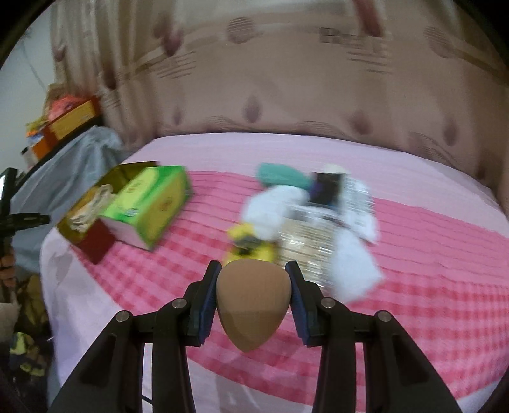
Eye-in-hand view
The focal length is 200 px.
### If the image were spun a whole turn in its own plane, would the tissue pack at (149, 206) lie to the right or left of the tan teardrop makeup sponge at (254, 302)?
left

### To drag a selection box from the center of the tissue pack at (149, 206) to the center of the tan teardrop makeup sponge at (254, 302) in top-origin pixel coordinates, would the y displacement be positive or negative?
positive

### Considering only the tan teardrop makeup sponge at (254, 302) and the tissue pack at (149, 206), is the tissue pack at (149, 206) in the background or the foreground?
the background

### If you stuck a marker halfway between the tan teardrop makeup sponge at (254, 302) and the tissue pack at (149, 206), which side of the marker would the tan teardrop makeup sponge at (254, 302) be on, left or right?
right

### In a camera coordinate system whose z axis points into the scene, would the tissue pack at (149, 206) sit at a higher z than the tan teardrop makeup sponge at (254, 302)?
yes

